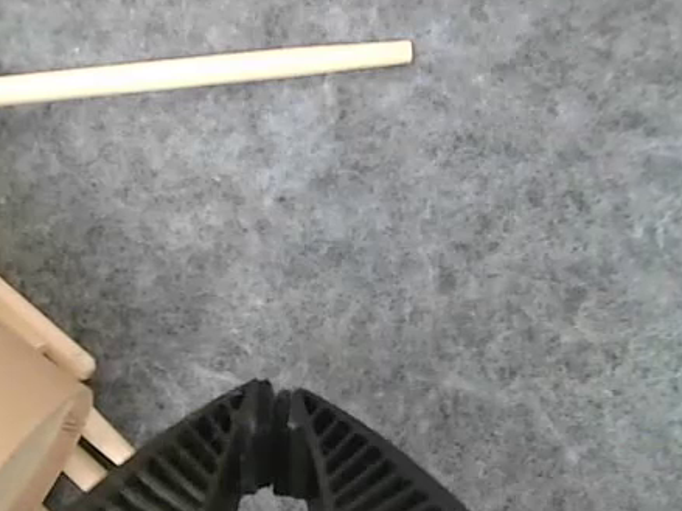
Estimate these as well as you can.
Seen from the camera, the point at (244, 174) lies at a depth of 146 millimetres.
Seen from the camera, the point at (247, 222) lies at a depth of 144 millimetres.
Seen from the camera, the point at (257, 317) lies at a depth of 141 millimetres.
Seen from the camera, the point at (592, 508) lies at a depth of 132 millimetres.
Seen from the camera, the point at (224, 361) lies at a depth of 140 millimetres.
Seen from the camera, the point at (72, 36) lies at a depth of 153 millimetres.
